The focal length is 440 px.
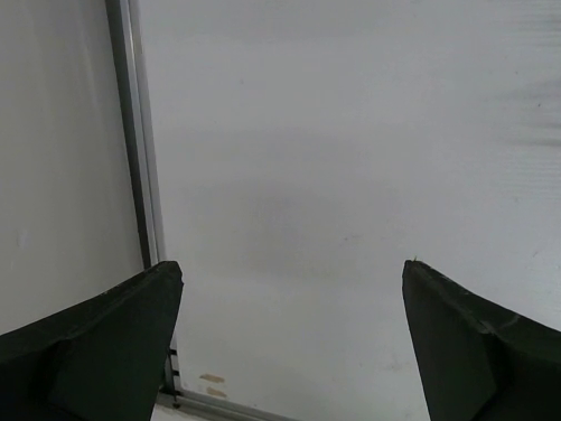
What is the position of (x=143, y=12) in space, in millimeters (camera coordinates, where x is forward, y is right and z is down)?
(414, -126, -182)

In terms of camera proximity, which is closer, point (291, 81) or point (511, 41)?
point (511, 41)

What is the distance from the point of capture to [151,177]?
1.526 ft

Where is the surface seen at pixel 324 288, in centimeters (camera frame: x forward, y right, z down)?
(40.6, 4.1, 7.3)

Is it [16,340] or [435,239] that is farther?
[435,239]

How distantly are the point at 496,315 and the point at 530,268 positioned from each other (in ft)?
0.918

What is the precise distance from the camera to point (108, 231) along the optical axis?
0.507m

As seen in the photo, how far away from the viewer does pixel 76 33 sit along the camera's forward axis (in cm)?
45.5

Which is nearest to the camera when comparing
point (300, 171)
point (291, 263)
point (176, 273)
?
point (176, 273)

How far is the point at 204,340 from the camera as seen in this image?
19.14 inches

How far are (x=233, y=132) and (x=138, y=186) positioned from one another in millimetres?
159

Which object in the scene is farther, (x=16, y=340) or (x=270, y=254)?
(x=270, y=254)

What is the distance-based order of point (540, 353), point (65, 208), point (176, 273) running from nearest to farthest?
point (540, 353), point (176, 273), point (65, 208)

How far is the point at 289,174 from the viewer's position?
0.392 metres

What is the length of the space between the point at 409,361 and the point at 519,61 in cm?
26.3

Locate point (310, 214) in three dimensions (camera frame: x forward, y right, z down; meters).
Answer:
(0.393, 0.027, 0.004)

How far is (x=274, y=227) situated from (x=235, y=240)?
0.153ft

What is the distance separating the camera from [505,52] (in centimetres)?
29.8

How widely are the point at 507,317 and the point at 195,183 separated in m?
0.376

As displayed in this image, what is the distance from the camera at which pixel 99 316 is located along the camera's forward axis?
9.6 cm

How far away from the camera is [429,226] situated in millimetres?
351

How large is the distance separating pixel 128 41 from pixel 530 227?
1.307ft

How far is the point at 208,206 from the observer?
1.437ft
